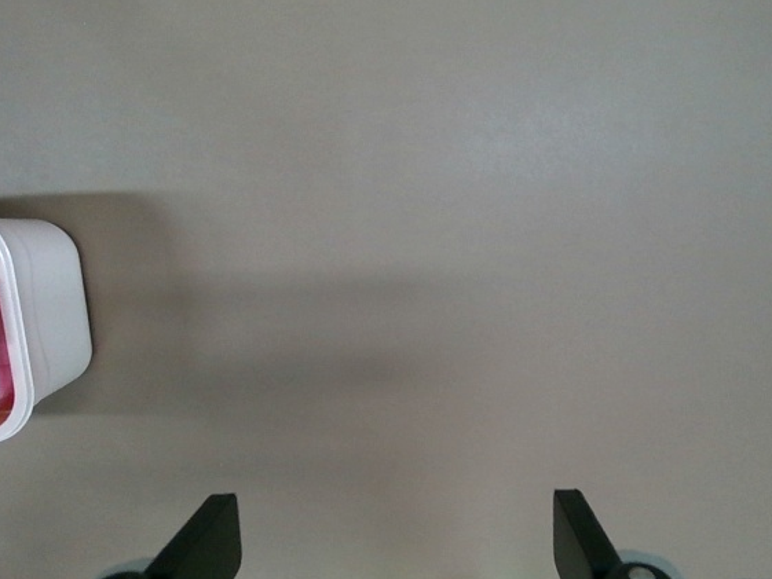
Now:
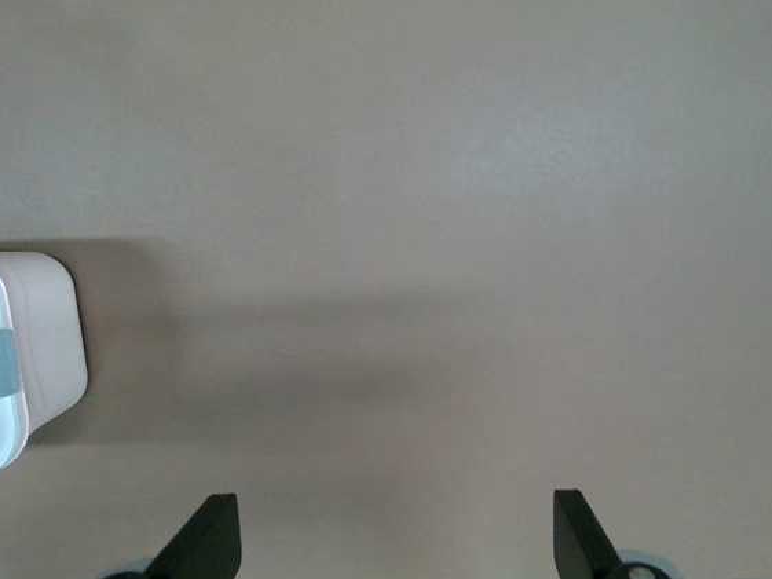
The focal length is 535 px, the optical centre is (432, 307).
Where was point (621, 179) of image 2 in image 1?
[640, 165]
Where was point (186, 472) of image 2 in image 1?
[189, 449]
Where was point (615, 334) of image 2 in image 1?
[627, 323]
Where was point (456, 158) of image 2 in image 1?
[472, 139]
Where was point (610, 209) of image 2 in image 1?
[627, 196]
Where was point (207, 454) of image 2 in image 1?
[210, 432]
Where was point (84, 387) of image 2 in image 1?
[88, 359]
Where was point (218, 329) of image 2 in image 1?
[224, 306]
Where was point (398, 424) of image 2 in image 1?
[404, 407]
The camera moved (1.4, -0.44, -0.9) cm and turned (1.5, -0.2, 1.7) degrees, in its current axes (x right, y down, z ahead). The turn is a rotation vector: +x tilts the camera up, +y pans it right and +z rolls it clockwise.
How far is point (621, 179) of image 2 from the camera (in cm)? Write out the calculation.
In image 1: (640, 165)
Lens distortion: small
Without the rotation = (640, 165) rotated by (-1.5, 0.2, -1.7) degrees = (637, 174)
Parallax in x = 637 − 621 = 16 px
Pixels from centre = 637 − 432 = 205 px
Depth = (focal length × move right − pixels from centre × move ahead) ÷ parallax = (535 × 1.4 − 205 × (-0.9)) ÷ 16 = (749 − (-184.5)) ÷ 16 = 933.5 ÷ 16 = 58.3 cm
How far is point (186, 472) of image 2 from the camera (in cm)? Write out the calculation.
In image 1: (189, 449)
Lens distortion: small
Without the rotation = (189, 449) rotated by (-1.5, 0.2, -1.7) degrees = (194, 471)
Parallax in x = 194 − 186 = 8 px, too small to triangulate
Depth ≈ 67.9 cm
